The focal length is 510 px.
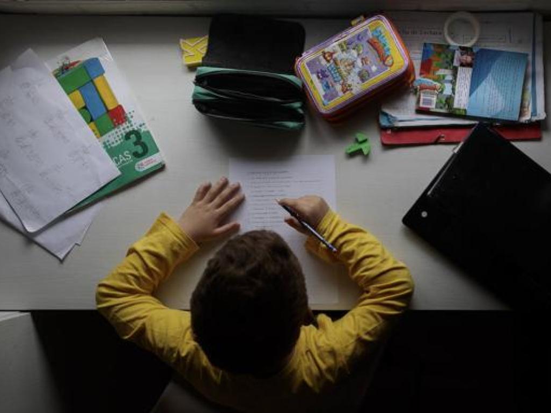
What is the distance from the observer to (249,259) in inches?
28.1

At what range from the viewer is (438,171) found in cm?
95

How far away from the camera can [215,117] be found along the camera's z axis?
99cm

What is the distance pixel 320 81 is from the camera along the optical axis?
0.95 meters

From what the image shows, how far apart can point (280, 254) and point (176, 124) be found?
1.35 feet

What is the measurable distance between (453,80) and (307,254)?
435mm

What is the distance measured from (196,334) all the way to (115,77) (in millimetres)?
559

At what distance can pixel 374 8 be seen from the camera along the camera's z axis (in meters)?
1.00

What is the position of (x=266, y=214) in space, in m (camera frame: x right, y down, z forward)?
(-0.02, 0.02, 0.96)

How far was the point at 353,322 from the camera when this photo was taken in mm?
854

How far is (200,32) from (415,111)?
17.9 inches

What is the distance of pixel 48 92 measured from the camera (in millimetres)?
1025

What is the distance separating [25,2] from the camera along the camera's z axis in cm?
104

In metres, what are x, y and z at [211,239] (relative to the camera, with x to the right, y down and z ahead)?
(-0.12, 0.06, 0.95)

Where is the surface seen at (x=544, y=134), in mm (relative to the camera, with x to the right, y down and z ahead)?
(509, -135, 947)

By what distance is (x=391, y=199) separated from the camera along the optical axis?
3.12 ft

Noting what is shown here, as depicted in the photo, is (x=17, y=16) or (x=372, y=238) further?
(x=17, y=16)

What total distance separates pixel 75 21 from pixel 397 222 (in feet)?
2.50

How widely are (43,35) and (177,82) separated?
11.7 inches
